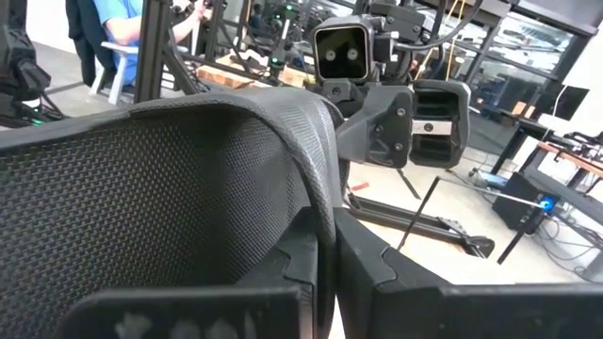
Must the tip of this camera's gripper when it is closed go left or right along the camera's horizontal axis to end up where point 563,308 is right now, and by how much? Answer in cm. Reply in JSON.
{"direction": "right", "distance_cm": 1.9}

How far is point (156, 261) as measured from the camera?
10.4 centimetres

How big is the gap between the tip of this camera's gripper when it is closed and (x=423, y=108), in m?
0.149

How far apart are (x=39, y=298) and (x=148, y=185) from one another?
0.138 feet

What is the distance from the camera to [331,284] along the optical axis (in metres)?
0.085

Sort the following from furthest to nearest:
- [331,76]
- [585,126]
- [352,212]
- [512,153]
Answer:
[512,153]
[585,126]
[352,212]
[331,76]

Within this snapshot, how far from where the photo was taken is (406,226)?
67.3cm

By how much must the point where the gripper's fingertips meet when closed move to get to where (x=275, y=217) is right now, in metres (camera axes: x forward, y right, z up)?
(0.018, -0.021, -0.002)

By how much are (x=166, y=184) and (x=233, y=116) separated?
0.032 m

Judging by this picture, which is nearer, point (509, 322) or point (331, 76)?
point (509, 322)

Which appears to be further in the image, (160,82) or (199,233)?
(160,82)

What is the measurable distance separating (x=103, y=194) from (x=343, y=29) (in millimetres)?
203

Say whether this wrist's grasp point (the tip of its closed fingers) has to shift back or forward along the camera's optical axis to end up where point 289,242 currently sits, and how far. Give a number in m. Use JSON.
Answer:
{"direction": "back", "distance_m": 0.031}

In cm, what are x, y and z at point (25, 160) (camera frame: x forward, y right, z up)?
(8.4, -7.5, 0.2)

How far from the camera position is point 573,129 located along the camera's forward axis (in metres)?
3.442

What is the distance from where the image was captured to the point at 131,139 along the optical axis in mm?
95

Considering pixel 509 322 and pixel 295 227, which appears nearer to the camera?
pixel 509 322

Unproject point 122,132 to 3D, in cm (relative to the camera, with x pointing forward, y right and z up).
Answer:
(9.4, -5.4, 1.1)

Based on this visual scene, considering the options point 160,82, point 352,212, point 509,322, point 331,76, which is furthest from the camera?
point 352,212

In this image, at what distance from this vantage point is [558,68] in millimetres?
4186

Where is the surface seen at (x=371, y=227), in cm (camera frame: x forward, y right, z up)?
(65.4, 15.3, -12.7)

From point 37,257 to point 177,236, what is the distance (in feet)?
0.124

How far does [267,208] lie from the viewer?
12.5 cm

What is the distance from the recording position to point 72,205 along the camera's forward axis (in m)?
0.090

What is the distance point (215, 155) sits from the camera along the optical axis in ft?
0.361

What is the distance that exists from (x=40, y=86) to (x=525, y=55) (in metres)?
5.354

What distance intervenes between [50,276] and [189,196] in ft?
0.145
